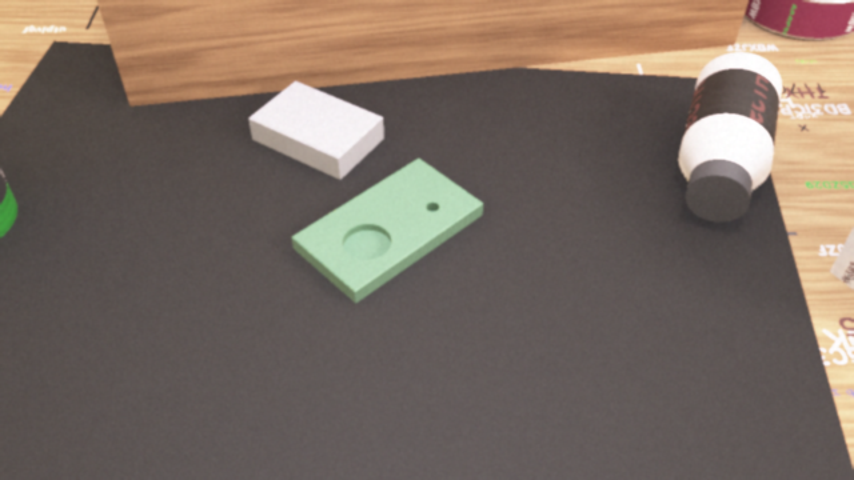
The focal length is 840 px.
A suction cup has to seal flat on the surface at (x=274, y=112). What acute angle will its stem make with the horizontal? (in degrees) 90
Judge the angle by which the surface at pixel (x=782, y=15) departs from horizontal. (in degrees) 90
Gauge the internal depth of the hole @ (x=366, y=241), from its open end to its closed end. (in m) 0.005
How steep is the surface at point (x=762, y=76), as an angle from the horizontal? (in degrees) 23
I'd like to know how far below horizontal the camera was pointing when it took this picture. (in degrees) 47
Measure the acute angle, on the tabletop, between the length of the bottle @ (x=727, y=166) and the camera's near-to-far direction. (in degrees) 20
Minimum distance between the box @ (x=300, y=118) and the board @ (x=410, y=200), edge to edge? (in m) 0.022
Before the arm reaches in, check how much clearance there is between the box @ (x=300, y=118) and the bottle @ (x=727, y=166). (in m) 0.159
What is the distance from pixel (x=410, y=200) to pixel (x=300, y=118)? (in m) 0.084
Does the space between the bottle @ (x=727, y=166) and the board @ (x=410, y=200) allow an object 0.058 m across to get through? Yep.
